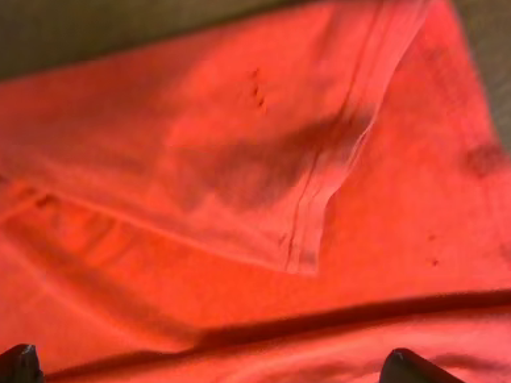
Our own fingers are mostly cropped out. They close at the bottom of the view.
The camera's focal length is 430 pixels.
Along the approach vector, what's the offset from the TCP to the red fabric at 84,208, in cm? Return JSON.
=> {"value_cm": 14.4}
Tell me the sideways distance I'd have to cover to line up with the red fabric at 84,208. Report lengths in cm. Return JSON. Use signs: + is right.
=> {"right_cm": -7.1}
